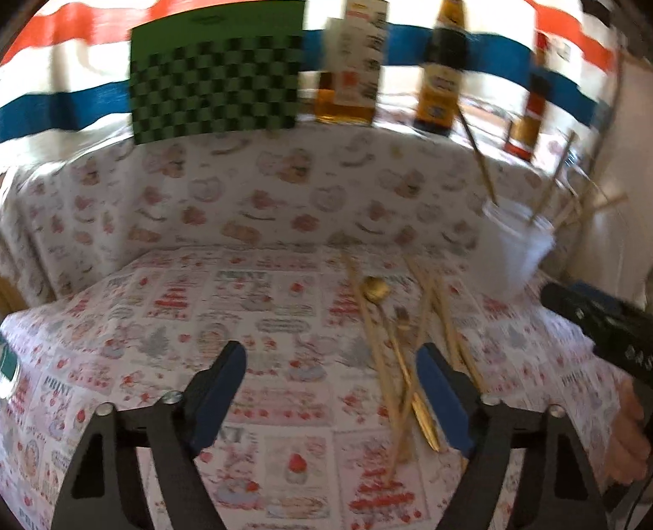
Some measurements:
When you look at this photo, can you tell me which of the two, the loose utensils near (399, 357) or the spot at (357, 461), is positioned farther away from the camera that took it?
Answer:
loose utensils near (399, 357)
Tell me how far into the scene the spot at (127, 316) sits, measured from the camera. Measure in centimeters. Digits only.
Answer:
19.8
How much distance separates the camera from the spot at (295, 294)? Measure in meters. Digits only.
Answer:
0.249
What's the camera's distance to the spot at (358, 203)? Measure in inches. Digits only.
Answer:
11.5
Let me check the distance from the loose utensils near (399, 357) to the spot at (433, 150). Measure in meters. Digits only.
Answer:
0.225
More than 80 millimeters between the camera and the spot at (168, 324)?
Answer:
yes
